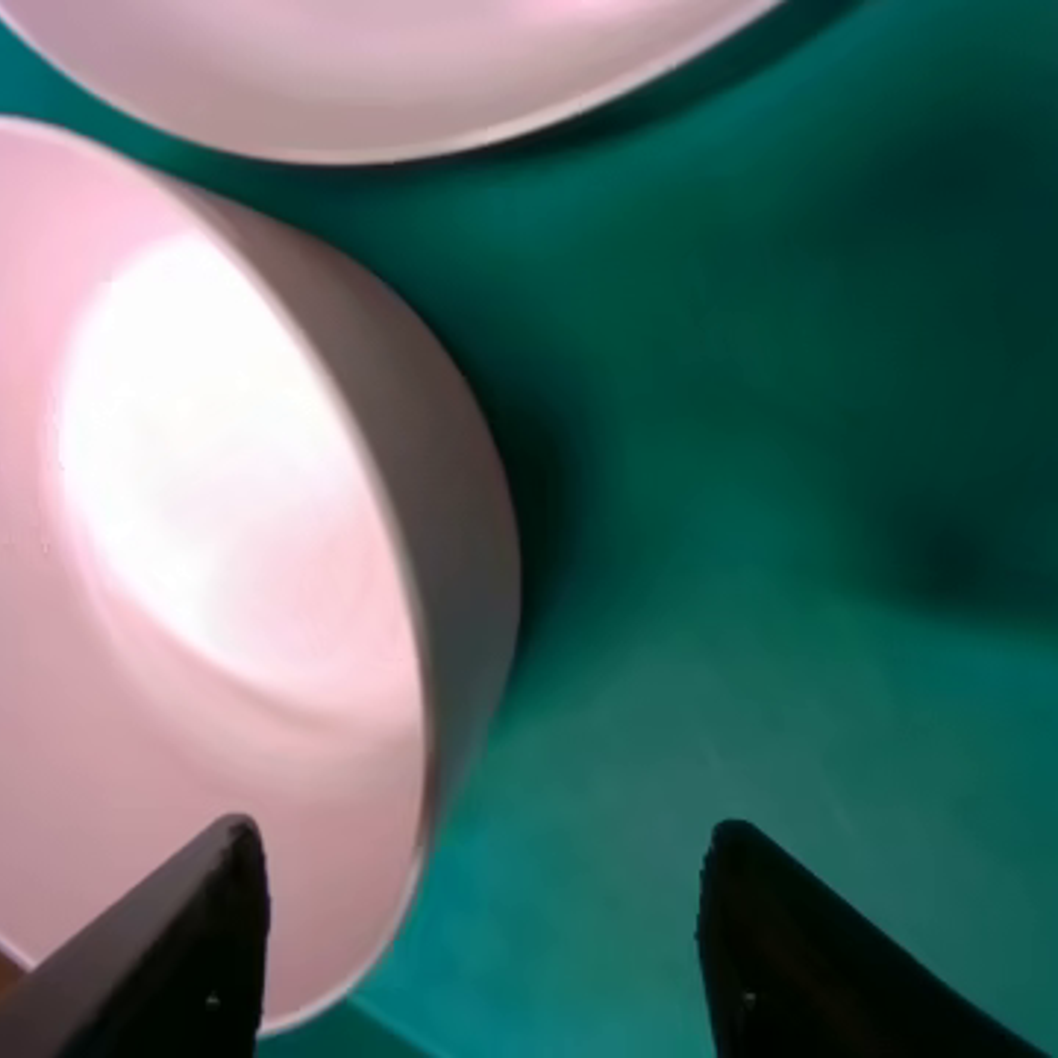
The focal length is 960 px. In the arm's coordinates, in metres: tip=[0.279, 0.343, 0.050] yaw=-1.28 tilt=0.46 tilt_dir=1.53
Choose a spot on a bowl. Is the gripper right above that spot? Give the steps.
Bowl: at (130, 486)
Going straight down, the gripper lands at: (633, 671)
Gap right in the picture ~ -0.092 m
Gap up in the picture ~ 0.019 m
Picture right, in the arm's axes = (cos(yaw), sin(yaw)) = (cos(-1.28), sin(-1.28)) = (0.287, -0.958)
Picture up, in the arm's axes = (-sin(yaw), cos(yaw)) = (0.958, 0.287)
Move = gap right * picture right + gap up * picture up = -0.092 * (0.287, -0.958) + 0.019 * (0.958, 0.287) = (-0.008, 0.094) m
Goal = tip + move = (0.279, 0.343) + (-0.008, 0.094) = (0.271, 0.437) m
Length of the move = sqrt((-0.008)**2 + 0.094**2) = 0.094 m
Lined up (within 0.02 m)? 0.094 >= 0.02, so no
